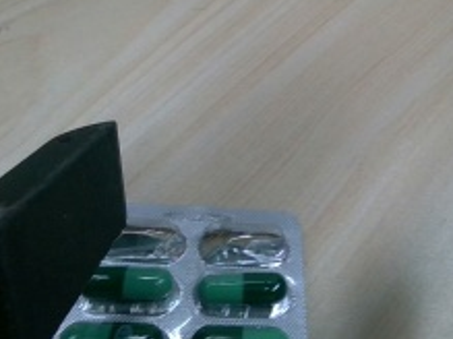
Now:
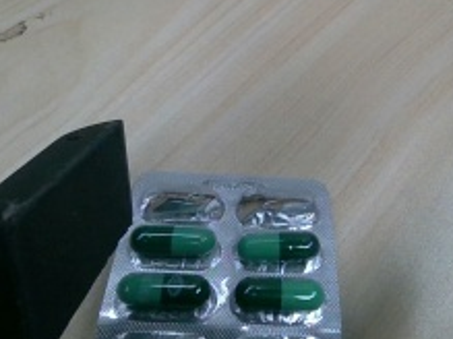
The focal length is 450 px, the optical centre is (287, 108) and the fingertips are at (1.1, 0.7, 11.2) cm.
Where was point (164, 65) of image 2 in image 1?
[128, 85]
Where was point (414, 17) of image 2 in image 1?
[396, 36]
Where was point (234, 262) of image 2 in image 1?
[193, 306]
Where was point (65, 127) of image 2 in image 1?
[17, 151]
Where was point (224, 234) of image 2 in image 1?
[184, 274]
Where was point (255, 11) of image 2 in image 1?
[228, 28]
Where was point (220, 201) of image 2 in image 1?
[181, 236]
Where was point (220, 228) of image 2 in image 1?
[180, 267]
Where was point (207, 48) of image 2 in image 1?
[176, 67]
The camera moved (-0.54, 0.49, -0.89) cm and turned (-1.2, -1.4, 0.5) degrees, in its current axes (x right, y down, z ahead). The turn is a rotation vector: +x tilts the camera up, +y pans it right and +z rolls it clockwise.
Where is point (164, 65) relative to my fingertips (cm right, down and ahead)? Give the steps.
Same point in image 1: (128, 85)
Lens distortion: small
With the camera's turn undone = (128, 85) rotated by (1.2, 1.4, -0.5) degrees = (140, 77)
Disparity in x = 140 - 164 = -24 px
Pixels from centre = 140 - 287 = -147 px
Depth = (focal length * move right - pixels from centre * move ahead) / disparity = (450 * (-0.54) - (-147) * (-0.89)) / (-24) = (-243 - 130.83) / (-24) = -373.83 / (-24) = 15.6 cm
Right of the camera = (x - centre x) * depth / focal length = (164 - 287) * 15.6 / 450 = -4.3 cm
Down from the camera = (y - centre y) * depth / focal length = (65 - 108) * 15.6 / 450 = -1.5 cm
From the fingertips = (right, down, depth) - fingertips = (-4.3, -1.5, 15.6) - (1.1, 0.7, 11.2) = (-5.4, -2.2, 4.4) cm
Between the fingers? no
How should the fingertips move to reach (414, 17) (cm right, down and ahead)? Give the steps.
Same point in image 1: (396, 36)
Lens distortion: small
With the camera's turn undone = (396, 36) rotated by (1.2, 1.4, -0.5) degrees = (407, 25)
Disparity in y = 25 - 17 = 8 px, too small to triangulate
Depth by eye ~ 17.6 cm
Right of the camera = (x - centre x) * depth / focal length = (414 - 287) * 17.6 / 450 = 5.0 cm
Down from the camera = (y - centre y) * depth / focal length = (17 - 108) * 17.6 / 450 = -3.6 cm
From the fingertips = (right, down, depth) - fingertips = (5.0, -3.6, 17.6) - (1.1, 0.7, 11.2) = (3.9, -4.3, 6.4) cm
Between the fingers? no
